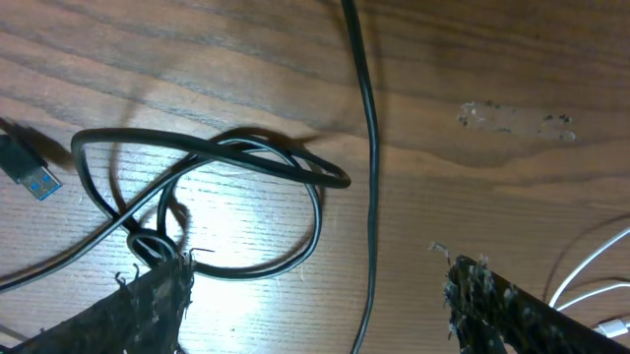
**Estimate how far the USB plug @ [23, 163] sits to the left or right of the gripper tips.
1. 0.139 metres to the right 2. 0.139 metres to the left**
2

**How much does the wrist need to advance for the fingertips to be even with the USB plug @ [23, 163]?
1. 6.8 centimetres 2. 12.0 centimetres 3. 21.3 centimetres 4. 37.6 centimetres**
1

